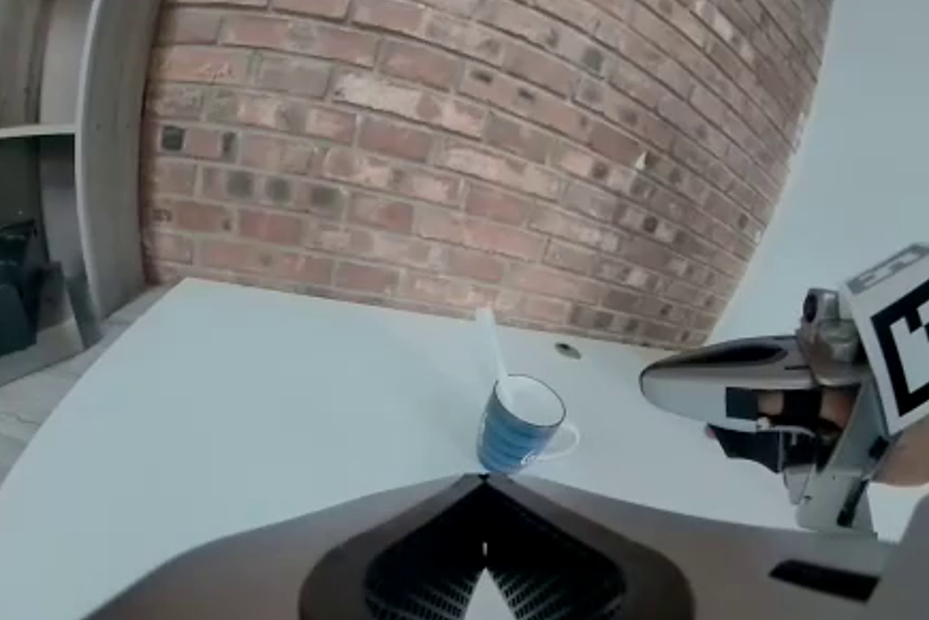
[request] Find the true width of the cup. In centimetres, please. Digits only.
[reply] 9.0
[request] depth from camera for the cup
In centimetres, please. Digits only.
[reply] 28.0
